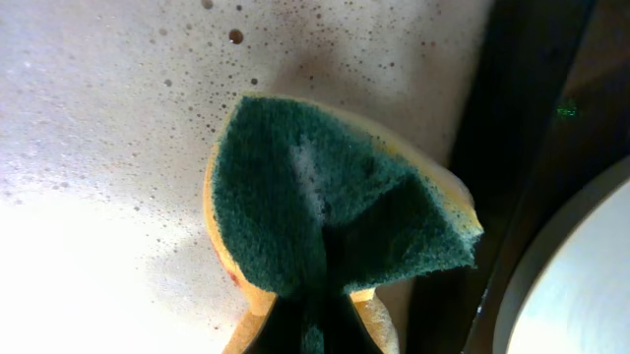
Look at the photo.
Q1. Locate the folded green-and-yellow sponge and estimate the distance from the camera (mm).
A1. (325,206), 95 millimeters

Q2. Is point (317,294) nearer the camera than point (450,151), or is it the reverse? Tell me briefly.
A2. Point (317,294) is closer.

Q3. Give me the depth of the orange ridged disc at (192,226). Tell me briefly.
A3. This photo doesn't show any orange ridged disc.

